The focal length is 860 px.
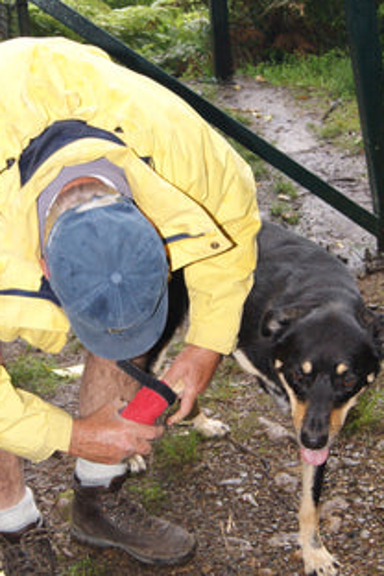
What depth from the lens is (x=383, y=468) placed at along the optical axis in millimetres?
3477

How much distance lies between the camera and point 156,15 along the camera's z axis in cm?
1026

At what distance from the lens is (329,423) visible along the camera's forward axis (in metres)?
3.04

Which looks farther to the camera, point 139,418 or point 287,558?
point 287,558

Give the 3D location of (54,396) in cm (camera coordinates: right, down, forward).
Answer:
(-70, 55, 437)

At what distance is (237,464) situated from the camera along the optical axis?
3730 mm

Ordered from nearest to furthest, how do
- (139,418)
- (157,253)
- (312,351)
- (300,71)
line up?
1. (157,253)
2. (139,418)
3. (312,351)
4. (300,71)

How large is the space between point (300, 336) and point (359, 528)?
2.46 feet

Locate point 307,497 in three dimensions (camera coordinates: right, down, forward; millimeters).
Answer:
(406, 739, 3060)

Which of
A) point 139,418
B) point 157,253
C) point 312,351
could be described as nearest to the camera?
point 157,253

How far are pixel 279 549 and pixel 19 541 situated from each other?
3.14 feet

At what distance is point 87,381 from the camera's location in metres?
3.01

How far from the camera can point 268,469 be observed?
3.67 metres

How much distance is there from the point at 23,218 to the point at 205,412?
7.21ft

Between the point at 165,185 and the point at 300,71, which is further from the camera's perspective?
the point at 300,71

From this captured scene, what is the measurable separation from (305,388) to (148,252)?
1.27 metres

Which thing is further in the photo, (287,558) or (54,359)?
(54,359)

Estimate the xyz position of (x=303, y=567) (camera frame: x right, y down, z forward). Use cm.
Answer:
(40, 99, 308)

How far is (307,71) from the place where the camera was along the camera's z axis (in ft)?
29.0

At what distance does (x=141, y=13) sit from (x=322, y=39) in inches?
86.2

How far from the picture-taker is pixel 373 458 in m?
3.55

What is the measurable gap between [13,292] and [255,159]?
191 inches

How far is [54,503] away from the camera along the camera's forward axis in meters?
3.60
